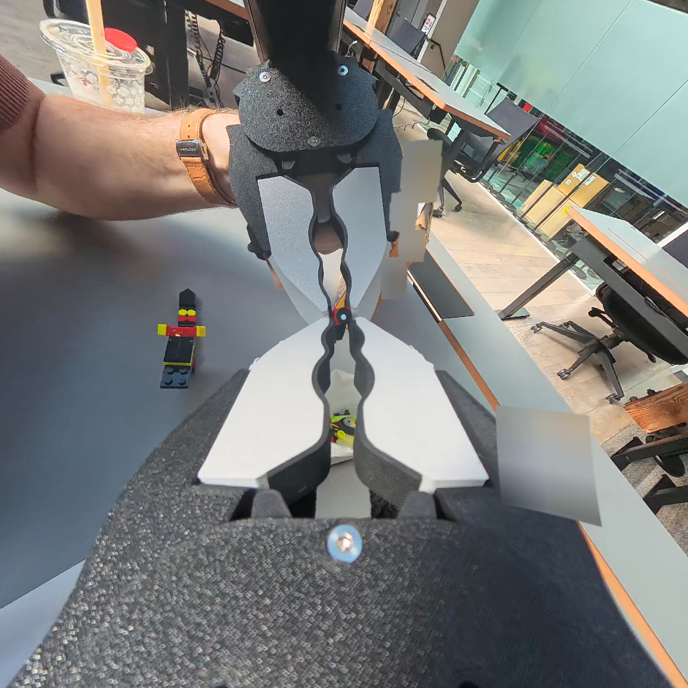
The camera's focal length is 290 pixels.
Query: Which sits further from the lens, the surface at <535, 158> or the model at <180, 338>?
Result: The more distant is the surface at <535, 158>.
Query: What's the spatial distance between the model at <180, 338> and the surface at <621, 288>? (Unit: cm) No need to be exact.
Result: approx 175 cm
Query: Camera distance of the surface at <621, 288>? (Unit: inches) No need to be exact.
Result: That's 51 in.
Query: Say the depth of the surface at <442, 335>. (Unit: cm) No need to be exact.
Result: That's 47 cm.
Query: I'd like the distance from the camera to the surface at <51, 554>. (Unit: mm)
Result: Approximately 182 mm.
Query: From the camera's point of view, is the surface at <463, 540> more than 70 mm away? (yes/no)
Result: no
